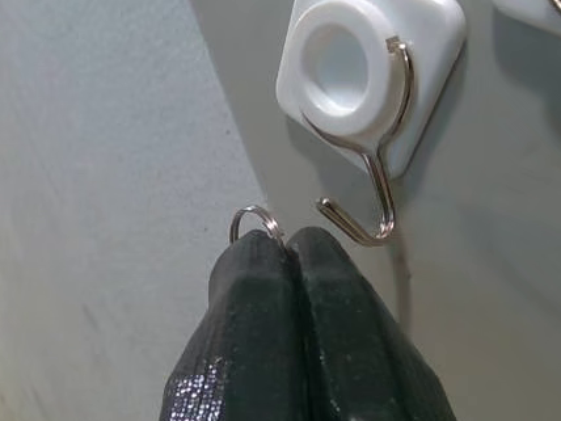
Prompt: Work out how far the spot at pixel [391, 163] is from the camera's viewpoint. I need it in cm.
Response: approximately 11.7 cm

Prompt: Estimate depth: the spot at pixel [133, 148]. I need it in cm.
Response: approximately 22.4 cm

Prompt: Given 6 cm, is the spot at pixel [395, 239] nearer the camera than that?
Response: no

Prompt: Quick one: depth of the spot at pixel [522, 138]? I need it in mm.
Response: approximately 99 mm

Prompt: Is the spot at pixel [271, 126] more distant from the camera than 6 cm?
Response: yes

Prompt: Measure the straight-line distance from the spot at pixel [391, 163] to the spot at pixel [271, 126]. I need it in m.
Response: approximately 0.046 m

